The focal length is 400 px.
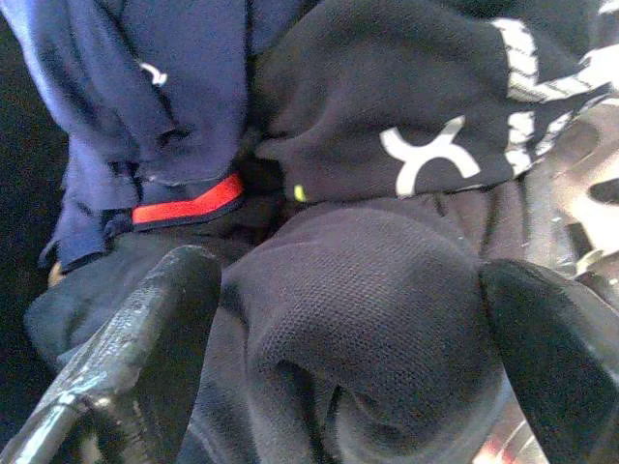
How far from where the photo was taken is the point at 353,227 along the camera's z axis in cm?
10.2

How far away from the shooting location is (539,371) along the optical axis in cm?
7.4

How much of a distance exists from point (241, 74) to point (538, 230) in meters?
0.129

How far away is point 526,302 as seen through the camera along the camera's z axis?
79 millimetres

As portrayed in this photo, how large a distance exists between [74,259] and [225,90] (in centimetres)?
13.5

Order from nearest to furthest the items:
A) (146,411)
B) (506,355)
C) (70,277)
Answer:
(146,411), (506,355), (70,277)

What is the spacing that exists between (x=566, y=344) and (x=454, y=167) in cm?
9.0

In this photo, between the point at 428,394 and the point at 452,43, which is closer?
the point at 428,394

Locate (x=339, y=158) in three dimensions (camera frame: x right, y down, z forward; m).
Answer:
(0.010, -0.028, 0.150)

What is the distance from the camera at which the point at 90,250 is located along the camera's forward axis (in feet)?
0.701

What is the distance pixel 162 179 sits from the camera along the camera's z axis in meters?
0.200

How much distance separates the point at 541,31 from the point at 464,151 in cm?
4.4

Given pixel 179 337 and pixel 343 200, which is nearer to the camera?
pixel 179 337

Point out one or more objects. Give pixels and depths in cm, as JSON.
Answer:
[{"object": "red trim strip", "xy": [186, 209], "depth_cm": 21.8}]

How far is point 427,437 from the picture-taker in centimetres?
8.5

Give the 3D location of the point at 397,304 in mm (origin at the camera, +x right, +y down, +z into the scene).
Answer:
(17, 15, 81)

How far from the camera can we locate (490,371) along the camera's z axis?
93 millimetres

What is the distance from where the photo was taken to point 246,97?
15.3 cm
